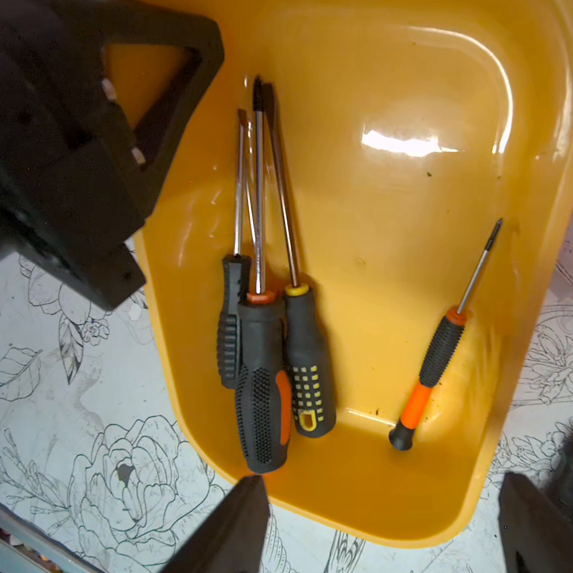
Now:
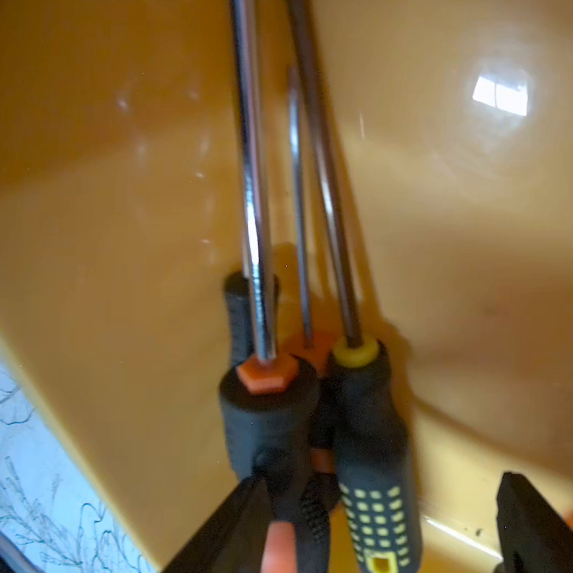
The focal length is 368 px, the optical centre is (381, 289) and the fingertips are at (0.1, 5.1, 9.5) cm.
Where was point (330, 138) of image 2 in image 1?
[287, 187]
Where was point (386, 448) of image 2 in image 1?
[312, 341]
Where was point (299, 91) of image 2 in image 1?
[272, 166]
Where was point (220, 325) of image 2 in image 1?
[219, 284]
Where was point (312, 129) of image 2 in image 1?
[278, 183]
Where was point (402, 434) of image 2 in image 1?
[322, 336]
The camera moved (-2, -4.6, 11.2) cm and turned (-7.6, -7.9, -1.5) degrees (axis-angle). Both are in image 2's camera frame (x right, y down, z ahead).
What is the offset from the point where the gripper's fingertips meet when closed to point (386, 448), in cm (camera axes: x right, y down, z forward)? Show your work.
Match in image 1: (312, 341)
Lens distortion: small
Corrected for the turn = (312, 341) rotated by (7.6, 7.9, 1.5) degrees = (363, 290)
Parallax in y = 290 - 448 = -158 px
Pixels from centre = 290 - 289 = 1 px
Depth = (focal length * move down - pixels from centre * move ahead) / parallax = (368 * (-4.6) - 1 * 11.2) / (-158) = (-1692.8 - 11.2) / (-158) = -1704 / (-158) = 10.8 cm
Right of the camera ≈ 0.1 cm
Down from the camera ≈ 4.4 cm
Offset = (right, down, depth) - fingertips = (0.1, 4.4, 10.8) - (0.1, 5.1, 9.5) = (0.0, -0.7, 1.3) cm
Is that point where the fingertips would close? maybe
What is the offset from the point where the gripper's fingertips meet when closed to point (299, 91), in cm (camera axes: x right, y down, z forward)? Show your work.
Match in image 1: (272, 166)
Lens distortion: small, but non-square pixels can throw off triangulation
Depth by eye ≈ 8.5 cm
Right of the camera ≈ -1.9 cm
Down from the camera ≈ -4.2 cm
Offset = (right, down, depth) - fingertips = (-1.9, -4.2, 8.5) - (0.1, 5.1, 9.5) = (-2.0, -9.3, -1.0) cm
Is that point where the fingertips would close? no
